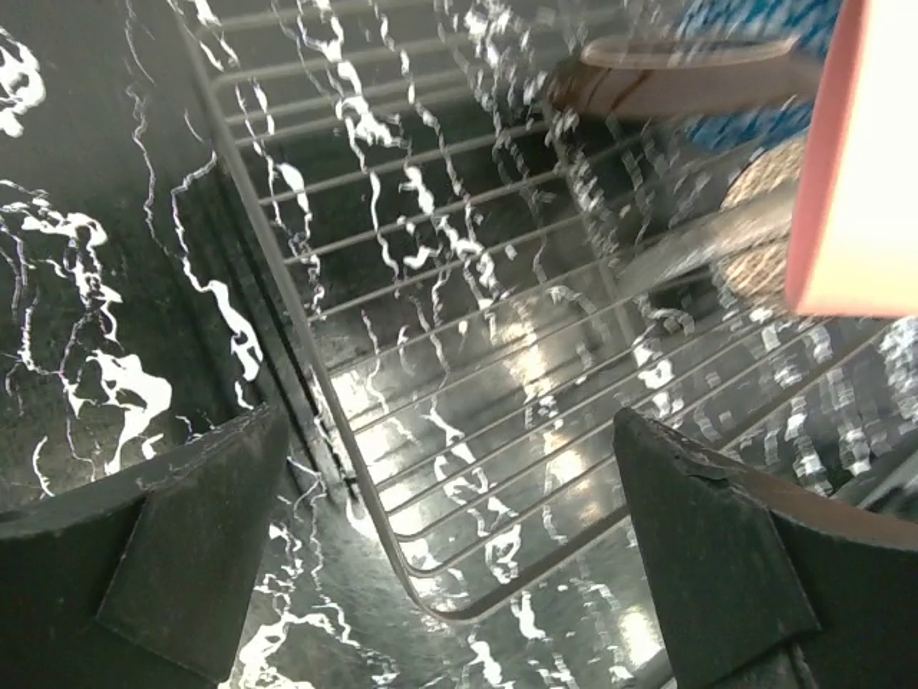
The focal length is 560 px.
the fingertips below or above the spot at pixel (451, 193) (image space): Below
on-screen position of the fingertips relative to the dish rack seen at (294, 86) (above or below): Below
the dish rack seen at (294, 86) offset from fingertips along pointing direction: 0.224 meters
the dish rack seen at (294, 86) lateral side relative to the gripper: Left
